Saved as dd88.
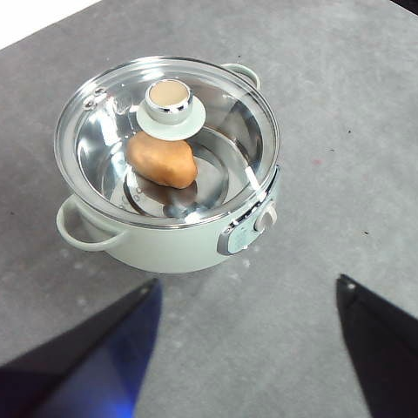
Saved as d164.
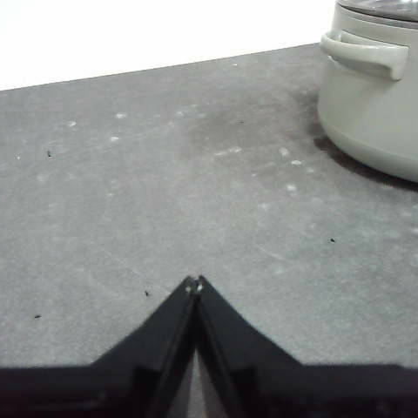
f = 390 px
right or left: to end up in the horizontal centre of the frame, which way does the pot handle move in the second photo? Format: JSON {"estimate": "left"}
